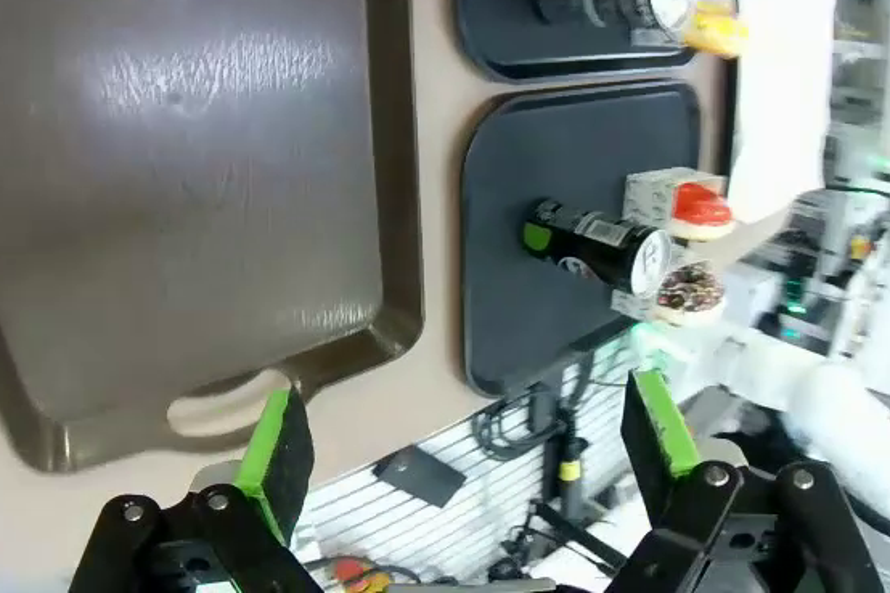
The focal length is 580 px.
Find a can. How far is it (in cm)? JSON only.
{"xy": [624, 254], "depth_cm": 40.4}
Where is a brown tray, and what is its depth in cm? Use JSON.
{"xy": [174, 190], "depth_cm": 29.7}
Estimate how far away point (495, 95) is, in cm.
42.6
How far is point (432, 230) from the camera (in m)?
0.425
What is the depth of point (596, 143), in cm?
51.0
